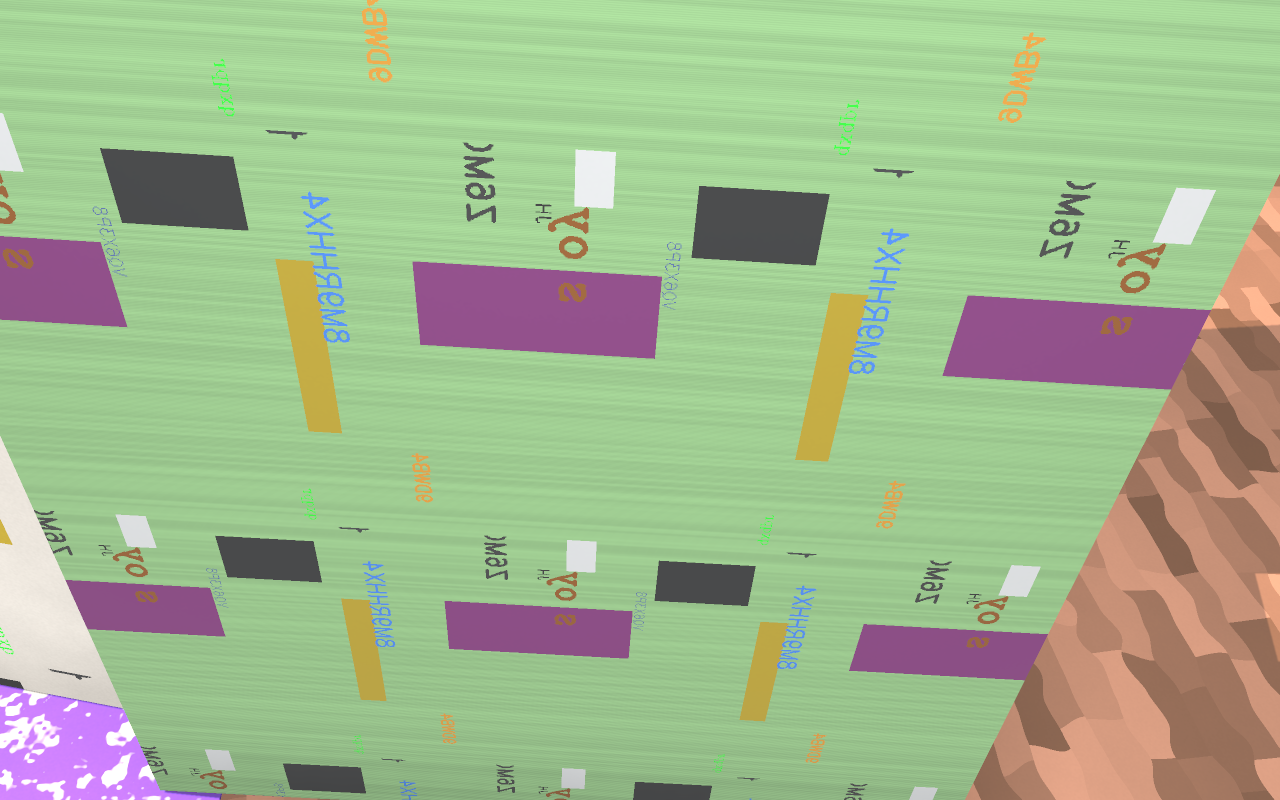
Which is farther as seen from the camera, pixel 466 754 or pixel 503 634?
pixel 466 754

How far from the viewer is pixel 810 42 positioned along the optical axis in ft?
0.505

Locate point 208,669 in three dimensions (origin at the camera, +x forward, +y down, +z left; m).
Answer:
(0.259, 0.059, 0.095)

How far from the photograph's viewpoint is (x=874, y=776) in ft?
0.928

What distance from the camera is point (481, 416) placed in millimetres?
203

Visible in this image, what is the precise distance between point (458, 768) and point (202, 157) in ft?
0.563

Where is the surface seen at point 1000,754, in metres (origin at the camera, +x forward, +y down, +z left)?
(0.320, 0.096, -0.098)

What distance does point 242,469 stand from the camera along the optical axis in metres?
0.214

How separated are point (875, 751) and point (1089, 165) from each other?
15.9 cm

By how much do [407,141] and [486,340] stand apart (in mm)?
38

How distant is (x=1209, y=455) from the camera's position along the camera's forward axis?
0.409 meters

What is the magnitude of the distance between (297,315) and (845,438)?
0.094m

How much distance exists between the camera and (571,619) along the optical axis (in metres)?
0.242

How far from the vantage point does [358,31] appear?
0.155 metres

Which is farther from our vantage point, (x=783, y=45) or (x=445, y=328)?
(x=445, y=328)

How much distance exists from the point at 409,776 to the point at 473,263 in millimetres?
160

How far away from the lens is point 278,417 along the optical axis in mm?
204

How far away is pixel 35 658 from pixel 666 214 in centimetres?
22.6

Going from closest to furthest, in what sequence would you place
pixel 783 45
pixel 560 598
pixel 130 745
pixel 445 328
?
pixel 783 45 < pixel 445 328 < pixel 560 598 < pixel 130 745

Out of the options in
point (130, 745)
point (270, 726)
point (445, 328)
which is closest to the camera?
point (445, 328)

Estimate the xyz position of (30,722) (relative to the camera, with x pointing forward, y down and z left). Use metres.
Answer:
(0.309, 0.085, 0.160)

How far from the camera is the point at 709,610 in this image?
0.784ft
